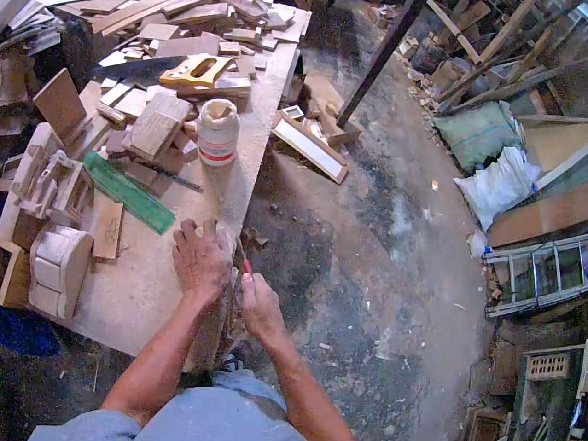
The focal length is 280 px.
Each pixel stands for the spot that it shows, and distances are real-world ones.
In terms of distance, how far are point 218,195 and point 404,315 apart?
141.1 centimetres

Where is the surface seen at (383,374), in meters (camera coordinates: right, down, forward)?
(0.536, 0.845, 1.371)

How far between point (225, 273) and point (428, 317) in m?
1.544

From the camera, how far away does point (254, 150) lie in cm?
59.0

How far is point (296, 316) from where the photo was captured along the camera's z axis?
1382 mm

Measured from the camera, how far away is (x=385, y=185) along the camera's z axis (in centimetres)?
181.5

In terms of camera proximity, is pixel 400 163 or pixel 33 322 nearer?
pixel 33 322

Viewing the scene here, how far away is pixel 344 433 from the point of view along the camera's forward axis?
319mm

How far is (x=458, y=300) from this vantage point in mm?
1627

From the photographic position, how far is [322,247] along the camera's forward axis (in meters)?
1.558

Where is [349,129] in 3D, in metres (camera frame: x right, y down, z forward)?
(0.380, -0.604, 1.796)

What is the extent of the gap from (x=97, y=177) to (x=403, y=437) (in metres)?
1.948

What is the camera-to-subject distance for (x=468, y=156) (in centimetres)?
187.2

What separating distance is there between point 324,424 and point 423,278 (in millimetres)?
1525

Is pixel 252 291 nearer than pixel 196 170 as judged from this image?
Yes

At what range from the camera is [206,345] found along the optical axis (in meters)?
0.417

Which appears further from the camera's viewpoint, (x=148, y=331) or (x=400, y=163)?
(x=400, y=163)

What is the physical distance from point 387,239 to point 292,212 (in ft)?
2.030

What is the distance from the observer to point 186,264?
434 mm

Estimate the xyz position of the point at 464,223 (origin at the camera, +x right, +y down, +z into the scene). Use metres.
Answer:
(1.319, -0.003, 1.887)

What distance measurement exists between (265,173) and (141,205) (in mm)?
1120
